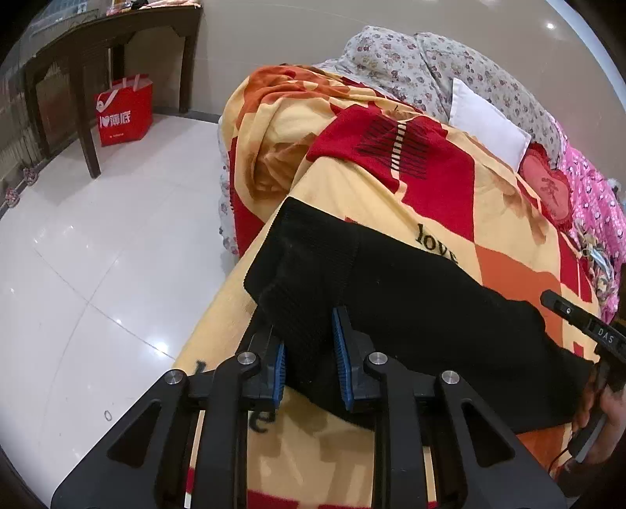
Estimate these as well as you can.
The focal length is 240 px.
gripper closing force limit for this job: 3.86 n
So how far away from us is the point at x=123, y=234 in this picture? 0.711 m
Let me check the distance from the point at x=175, y=299 to the white pillow located at x=485, y=121. 1.211 m
Depth to the white pillow located at x=485, y=121, please. 0.591 m
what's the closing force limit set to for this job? the closing force limit is 3.86 n.
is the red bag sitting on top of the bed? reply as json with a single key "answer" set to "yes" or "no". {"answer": "no"}
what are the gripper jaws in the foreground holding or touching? they're at the edge of a black piece of knit fabric lying on the bed.
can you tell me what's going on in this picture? two black grippers are working at a piece of black fabric on a bed with a colorful orange, red and yellow blanket, with a hand at the right edge and a red bag on the shiny tiled floor nearby.
